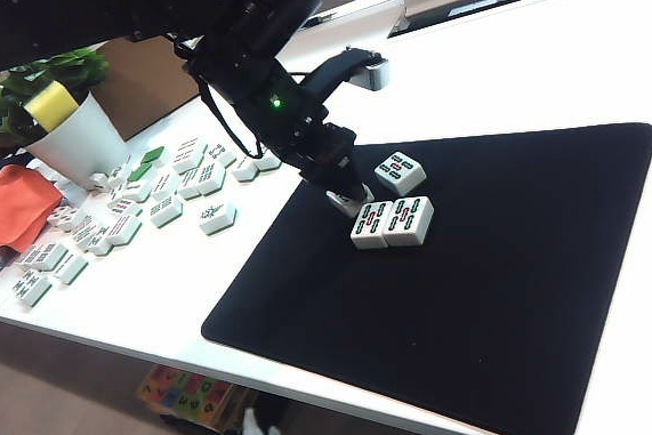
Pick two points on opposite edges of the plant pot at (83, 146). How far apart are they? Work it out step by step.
Real size ≈ 13.1 cm
Edge pixels: (57, 169), (111, 124)
Size in pixels = √((111 - 57)² + (169 - 124)²) = 70 px
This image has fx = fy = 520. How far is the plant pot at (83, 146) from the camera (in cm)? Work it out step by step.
Depth = focal length · real size / size in pixels = 520 · 13.1 / 70 = 97.3 cm
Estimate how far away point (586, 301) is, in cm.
35.3
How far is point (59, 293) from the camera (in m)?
0.79
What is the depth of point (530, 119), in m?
0.51
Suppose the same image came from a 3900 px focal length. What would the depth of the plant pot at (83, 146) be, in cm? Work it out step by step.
Depth = focal length · real size / size in pixels = 3900 · 13.1 / 70 = 729.9 cm
